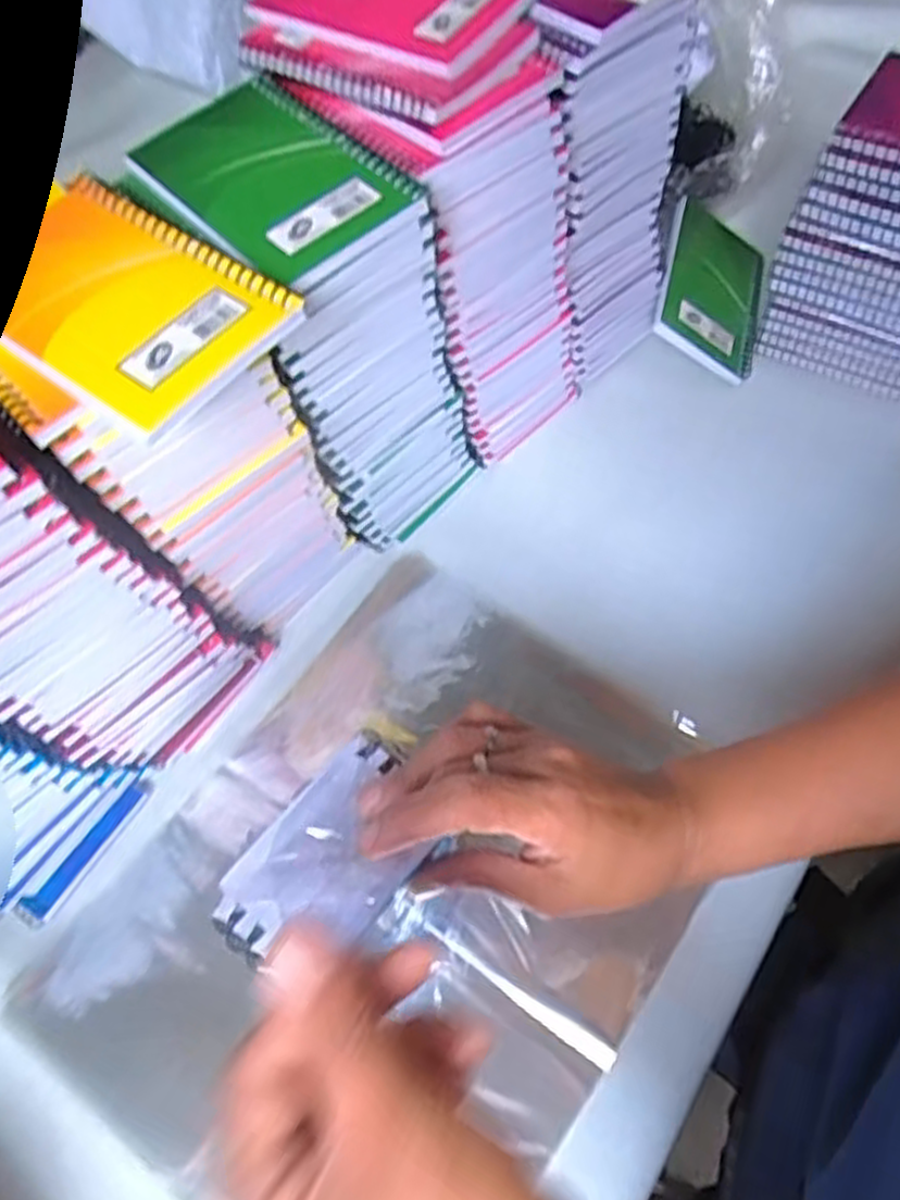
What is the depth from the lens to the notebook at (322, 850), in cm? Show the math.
Edges: (395, 760), (225, 942)
Actual size across the view ≈ 9.8 cm
Size in the image = √((395 − 225)² + (942 − 760)²) = 249 px
Focal length ≈ 810 px
Depth = focal length × actual size / size in the image = 810 × 9.8 / 249 = 31.9 cm
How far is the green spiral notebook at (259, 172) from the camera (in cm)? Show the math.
Edges: (127, 158), (426, 210)
Actual size across the view ≈ 13.7 cm
Size in the image = √((426 − 127)² + (210 − 158)²) = 303 px
Depth = focal length × actual size / size in the image = 810 × 13.7 / 303 = 36.6 cm
